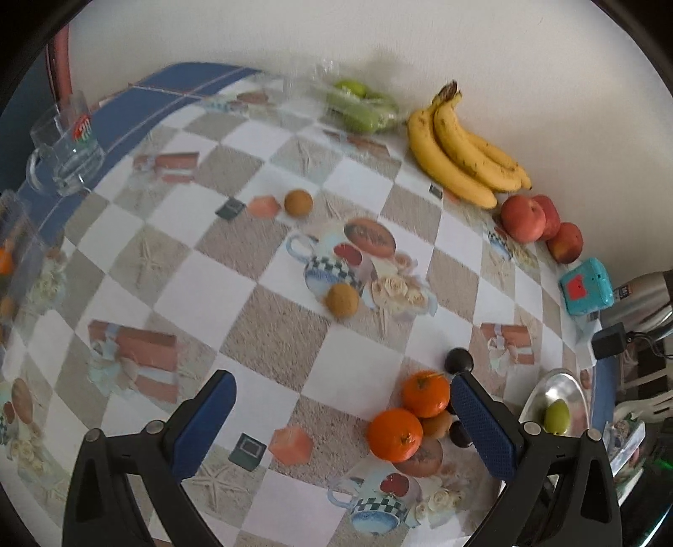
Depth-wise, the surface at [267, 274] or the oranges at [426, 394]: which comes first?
the oranges at [426, 394]
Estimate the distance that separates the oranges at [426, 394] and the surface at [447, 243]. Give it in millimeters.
169 mm
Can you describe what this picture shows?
A robot gripper is held over a table with a checked, patterned tablecloth, where bananas, oranges and other fruits are spread out near a clear glass mug and a metal dish.
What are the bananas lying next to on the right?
The bananas are next to some reddish peach-like fruits.
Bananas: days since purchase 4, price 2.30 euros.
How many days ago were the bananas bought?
4 days
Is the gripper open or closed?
The gripper is open, with its two fingers apart.
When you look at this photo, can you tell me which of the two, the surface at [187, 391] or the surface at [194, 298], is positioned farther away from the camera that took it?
the surface at [194, 298]
